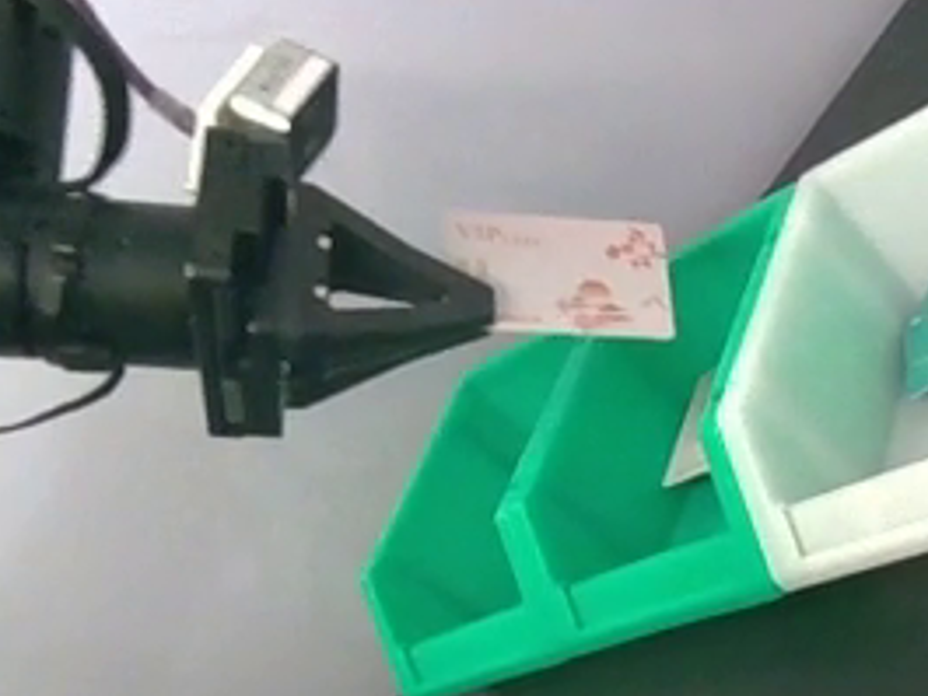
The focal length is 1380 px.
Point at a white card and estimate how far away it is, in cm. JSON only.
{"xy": [565, 274], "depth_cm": 51.1}
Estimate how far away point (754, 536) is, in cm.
49.2
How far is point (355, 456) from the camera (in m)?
0.773
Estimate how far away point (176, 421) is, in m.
0.726
